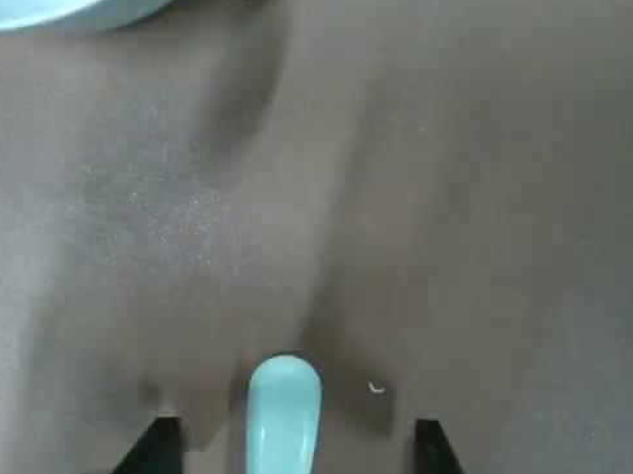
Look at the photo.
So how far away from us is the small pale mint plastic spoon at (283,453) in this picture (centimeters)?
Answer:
Somewhere near 14.6 cm.
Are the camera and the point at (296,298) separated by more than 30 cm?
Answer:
no
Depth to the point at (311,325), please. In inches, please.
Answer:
I'd say 5.9 in.
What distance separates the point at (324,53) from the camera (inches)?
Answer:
Roughly 5.5 in from the viewpoint.
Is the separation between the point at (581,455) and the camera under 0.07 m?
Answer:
no
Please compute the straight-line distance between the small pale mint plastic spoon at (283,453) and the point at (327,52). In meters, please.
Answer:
Estimated: 0.116 m.
